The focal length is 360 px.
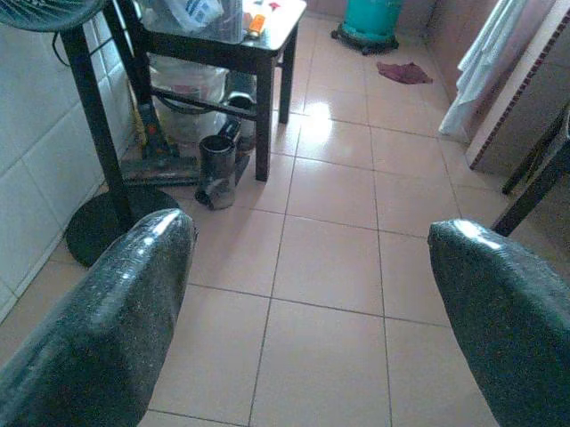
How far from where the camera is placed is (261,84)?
2.985ft

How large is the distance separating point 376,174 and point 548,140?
0.50m

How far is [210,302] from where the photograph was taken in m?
0.87

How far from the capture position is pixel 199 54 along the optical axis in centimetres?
87.8

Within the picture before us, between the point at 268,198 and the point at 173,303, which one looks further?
the point at 268,198

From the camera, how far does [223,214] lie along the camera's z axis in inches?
41.15

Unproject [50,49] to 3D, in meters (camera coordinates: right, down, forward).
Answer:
(-0.498, -0.341, 0.767)

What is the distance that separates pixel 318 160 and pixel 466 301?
1.19 meters

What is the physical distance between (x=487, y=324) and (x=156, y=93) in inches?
42.81

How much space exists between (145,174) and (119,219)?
0.626 feet

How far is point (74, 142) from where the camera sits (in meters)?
0.90

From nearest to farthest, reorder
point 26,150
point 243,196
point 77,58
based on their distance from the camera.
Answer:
point 77,58
point 26,150
point 243,196

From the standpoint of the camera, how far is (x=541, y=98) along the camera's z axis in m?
1.09

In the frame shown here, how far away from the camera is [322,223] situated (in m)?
1.06

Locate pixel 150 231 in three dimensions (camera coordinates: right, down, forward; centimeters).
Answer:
(-3.0, 0.5, 8.0)

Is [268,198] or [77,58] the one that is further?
[268,198]

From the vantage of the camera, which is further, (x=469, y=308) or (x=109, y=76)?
(x=109, y=76)

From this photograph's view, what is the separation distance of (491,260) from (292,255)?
90.7 centimetres

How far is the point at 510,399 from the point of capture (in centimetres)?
6.9

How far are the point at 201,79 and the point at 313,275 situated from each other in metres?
0.63

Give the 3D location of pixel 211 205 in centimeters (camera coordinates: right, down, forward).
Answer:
(-20.7, -1.4, 102.1)

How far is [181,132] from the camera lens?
116.3 centimetres

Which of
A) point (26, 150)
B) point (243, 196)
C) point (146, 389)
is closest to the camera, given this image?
point (146, 389)
